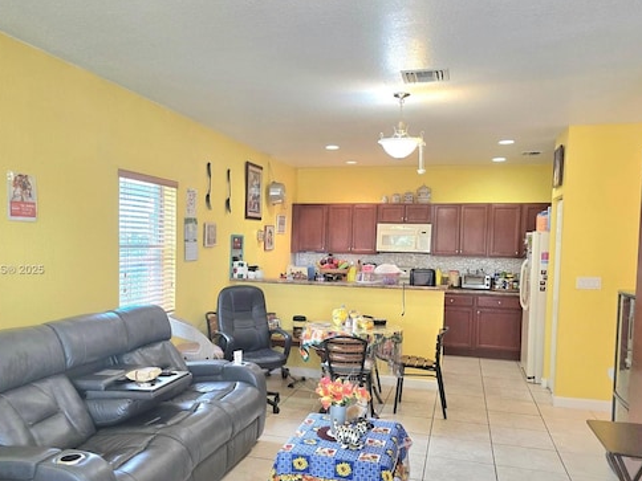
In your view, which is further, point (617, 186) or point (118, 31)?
point (617, 186)

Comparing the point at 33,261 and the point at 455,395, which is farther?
the point at 455,395

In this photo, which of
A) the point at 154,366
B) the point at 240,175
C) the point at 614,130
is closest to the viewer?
the point at 154,366

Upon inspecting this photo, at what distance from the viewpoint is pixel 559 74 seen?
145 inches

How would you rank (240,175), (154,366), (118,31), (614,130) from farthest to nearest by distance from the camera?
(240,175) > (614,130) > (154,366) > (118,31)

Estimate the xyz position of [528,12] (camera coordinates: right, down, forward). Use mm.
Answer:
(1015, -1115, 2714)

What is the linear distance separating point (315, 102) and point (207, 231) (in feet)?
6.13

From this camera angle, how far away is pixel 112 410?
2.98 metres

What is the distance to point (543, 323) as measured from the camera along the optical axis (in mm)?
6145

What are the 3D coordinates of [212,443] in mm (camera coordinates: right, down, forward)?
(-649, 1217, 3086)

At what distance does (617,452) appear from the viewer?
2.32m

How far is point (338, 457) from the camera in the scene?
2.57 m

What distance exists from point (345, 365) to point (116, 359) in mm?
1855

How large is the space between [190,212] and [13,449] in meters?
3.11

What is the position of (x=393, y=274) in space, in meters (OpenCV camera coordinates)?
(0.85, 0.41, 6.30)

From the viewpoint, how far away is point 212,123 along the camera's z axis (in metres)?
5.34

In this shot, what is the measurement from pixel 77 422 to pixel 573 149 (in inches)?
192

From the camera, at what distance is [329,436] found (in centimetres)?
282

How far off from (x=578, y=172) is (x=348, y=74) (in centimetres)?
281

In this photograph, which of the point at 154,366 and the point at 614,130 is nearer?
the point at 154,366

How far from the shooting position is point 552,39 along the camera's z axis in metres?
3.05

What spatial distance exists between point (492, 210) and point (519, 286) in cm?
119

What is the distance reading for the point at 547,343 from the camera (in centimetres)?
594
